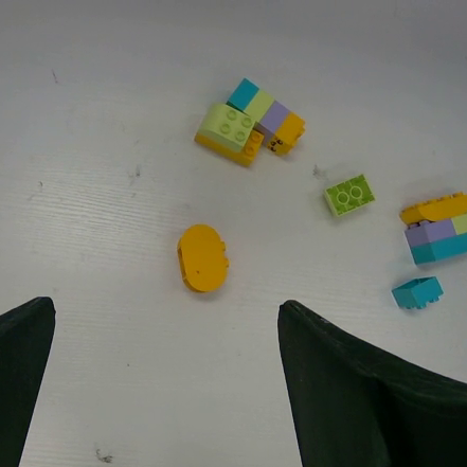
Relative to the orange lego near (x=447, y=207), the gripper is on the left.
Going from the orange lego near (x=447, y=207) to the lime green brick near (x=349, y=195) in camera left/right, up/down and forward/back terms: 0.099m left, 0.012m up and 0.003m forward.
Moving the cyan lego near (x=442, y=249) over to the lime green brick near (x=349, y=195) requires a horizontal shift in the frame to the left.
